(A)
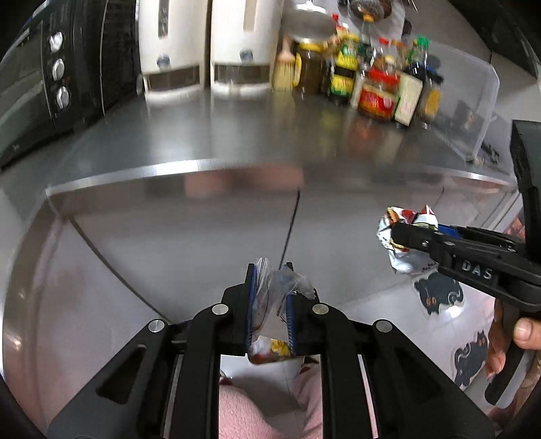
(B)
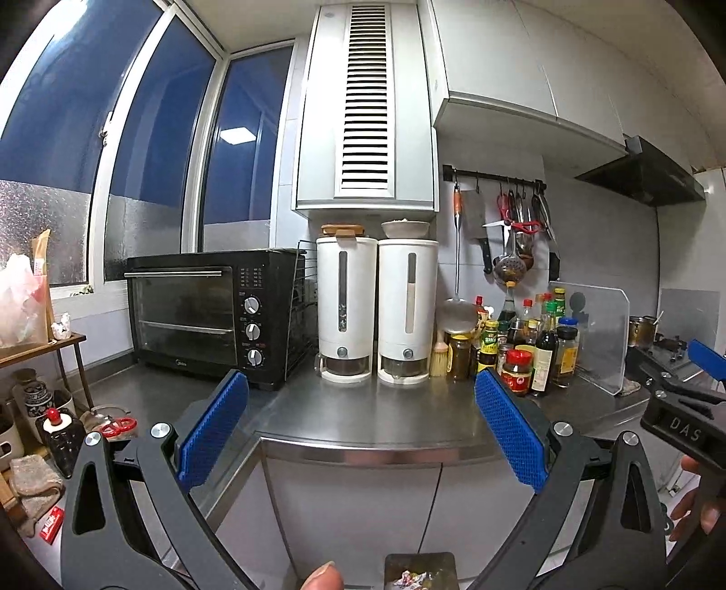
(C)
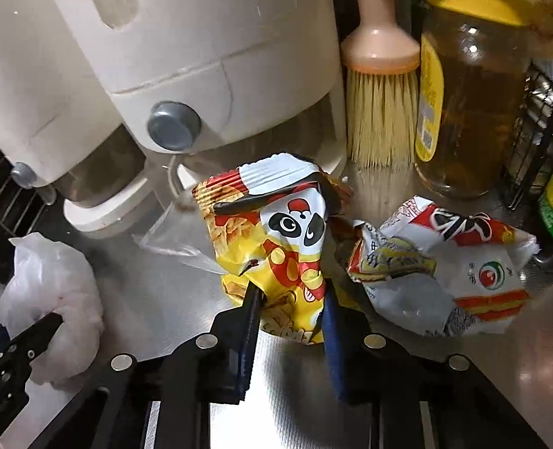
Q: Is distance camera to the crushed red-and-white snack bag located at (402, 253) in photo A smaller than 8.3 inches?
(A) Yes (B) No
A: (A) Yes
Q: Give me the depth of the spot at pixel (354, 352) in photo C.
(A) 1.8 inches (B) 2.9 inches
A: (B) 2.9 inches
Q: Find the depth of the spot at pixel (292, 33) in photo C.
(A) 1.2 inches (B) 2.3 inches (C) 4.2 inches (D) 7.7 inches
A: (C) 4.2 inches
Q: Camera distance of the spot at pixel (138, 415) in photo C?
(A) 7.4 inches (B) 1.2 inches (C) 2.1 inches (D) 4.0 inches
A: (C) 2.1 inches
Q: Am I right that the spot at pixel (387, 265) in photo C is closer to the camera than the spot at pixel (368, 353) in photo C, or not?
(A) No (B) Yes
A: (A) No
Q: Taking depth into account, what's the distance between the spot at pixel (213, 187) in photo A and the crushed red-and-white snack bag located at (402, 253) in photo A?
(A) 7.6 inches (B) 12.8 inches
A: (A) 7.6 inches
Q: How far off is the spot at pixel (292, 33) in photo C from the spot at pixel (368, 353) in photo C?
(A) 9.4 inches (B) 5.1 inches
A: (B) 5.1 inches
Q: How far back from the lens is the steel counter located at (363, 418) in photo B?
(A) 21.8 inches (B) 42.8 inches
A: (A) 21.8 inches
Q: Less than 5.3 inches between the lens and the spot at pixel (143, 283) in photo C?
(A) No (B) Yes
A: (A) No
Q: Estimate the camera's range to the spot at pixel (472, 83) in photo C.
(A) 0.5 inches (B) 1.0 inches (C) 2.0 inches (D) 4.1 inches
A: (D) 4.1 inches
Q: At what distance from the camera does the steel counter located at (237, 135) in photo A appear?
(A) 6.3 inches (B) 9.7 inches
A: (B) 9.7 inches
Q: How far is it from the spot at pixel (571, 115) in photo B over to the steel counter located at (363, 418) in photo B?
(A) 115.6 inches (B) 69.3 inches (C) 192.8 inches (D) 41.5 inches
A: (D) 41.5 inches
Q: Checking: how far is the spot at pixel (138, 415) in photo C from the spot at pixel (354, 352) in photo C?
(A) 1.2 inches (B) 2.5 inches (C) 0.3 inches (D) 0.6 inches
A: (B) 2.5 inches
